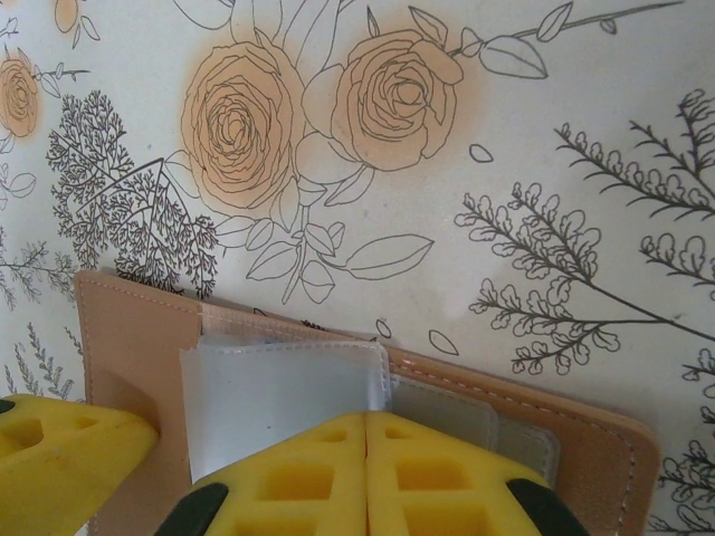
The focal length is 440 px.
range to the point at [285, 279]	10 centimetres
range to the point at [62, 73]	14 centimetres
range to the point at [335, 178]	9 centimetres
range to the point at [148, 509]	15 centimetres
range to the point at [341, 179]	9 centimetres
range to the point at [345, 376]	10 centimetres
